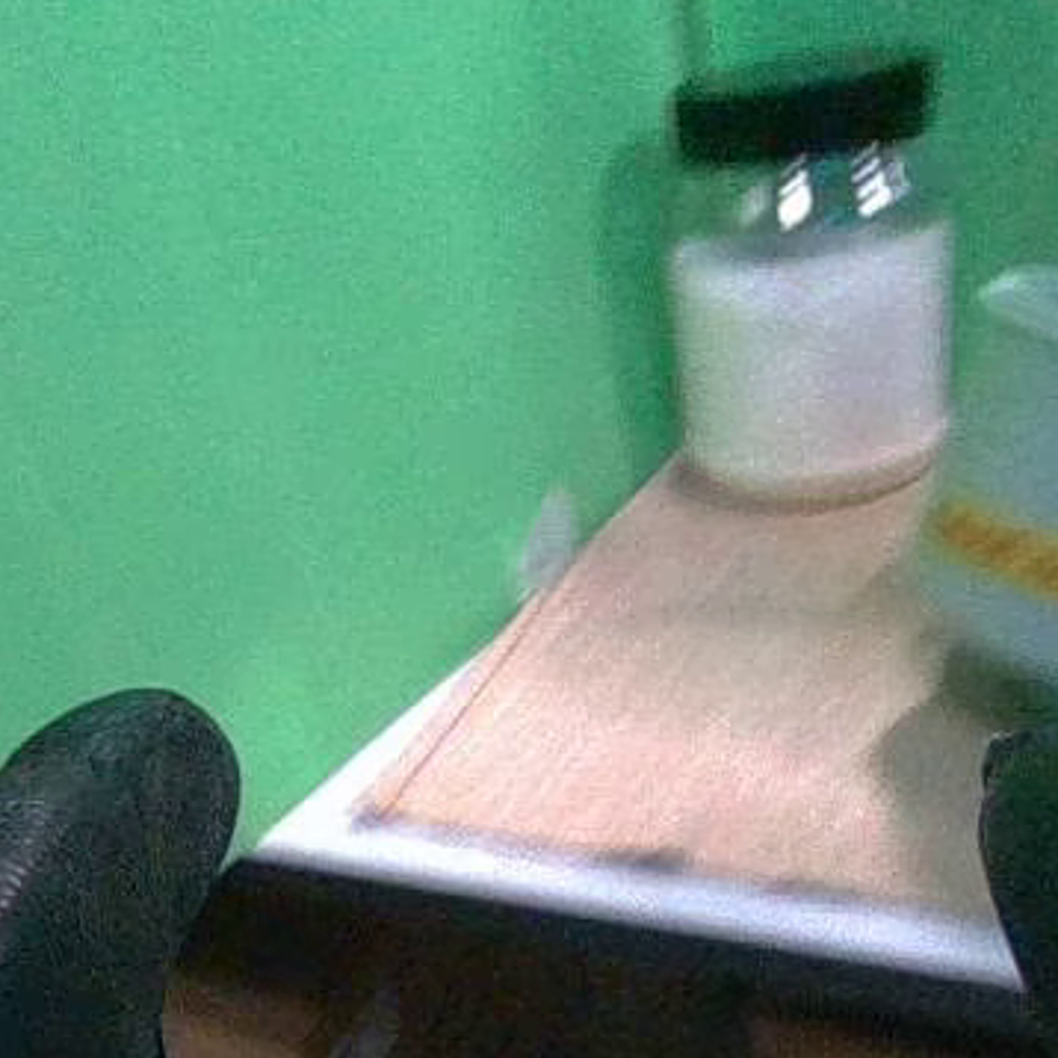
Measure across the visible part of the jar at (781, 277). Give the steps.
True span: about 10.9 cm
Edge pixels: (669, 277), (947, 277)
Span in the image = 947 - 669 = 278 px
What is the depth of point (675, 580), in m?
0.430
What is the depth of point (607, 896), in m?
0.298
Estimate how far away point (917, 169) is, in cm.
43.1
